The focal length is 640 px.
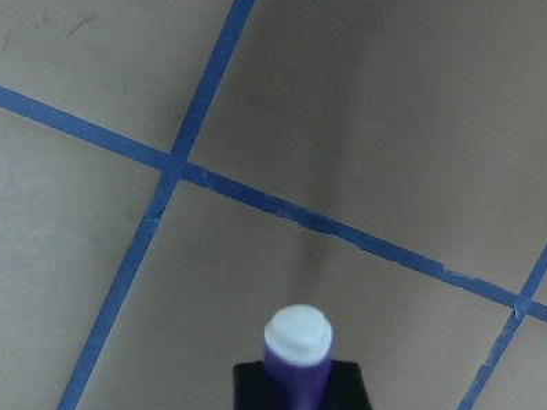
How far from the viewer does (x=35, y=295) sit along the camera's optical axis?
1.133 feet

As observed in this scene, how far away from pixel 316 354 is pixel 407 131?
9.47 inches

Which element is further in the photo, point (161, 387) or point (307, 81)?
point (161, 387)

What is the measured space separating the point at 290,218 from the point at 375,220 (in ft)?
0.169

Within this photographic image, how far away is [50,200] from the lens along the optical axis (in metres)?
0.332

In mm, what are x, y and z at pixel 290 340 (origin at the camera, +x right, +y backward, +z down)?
(4, -145, 30)

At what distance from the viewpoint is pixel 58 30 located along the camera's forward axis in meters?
0.307

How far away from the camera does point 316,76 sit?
0.342m

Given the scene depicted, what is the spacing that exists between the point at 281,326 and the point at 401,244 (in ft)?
0.815

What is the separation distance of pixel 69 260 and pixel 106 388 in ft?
0.270

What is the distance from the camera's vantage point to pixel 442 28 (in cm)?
34.9

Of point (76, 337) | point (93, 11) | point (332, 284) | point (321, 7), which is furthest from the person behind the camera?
point (332, 284)

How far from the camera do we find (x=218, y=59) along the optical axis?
0.328 metres

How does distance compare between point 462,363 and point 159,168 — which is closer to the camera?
point 159,168

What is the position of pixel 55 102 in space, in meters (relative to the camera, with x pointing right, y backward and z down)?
(-0.110, -0.317, -0.052)

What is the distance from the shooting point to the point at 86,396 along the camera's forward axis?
0.371m

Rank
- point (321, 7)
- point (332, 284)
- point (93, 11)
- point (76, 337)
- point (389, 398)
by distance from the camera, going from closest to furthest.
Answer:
point (93, 11)
point (321, 7)
point (76, 337)
point (332, 284)
point (389, 398)

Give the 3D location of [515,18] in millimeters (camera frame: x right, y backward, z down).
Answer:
(134, -356, -104)

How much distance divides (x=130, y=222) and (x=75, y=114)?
6.5cm

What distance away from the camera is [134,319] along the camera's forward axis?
1.189ft

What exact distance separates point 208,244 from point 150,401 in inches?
4.06

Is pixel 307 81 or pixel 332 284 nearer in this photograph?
pixel 307 81

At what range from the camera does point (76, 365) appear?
36.3cm
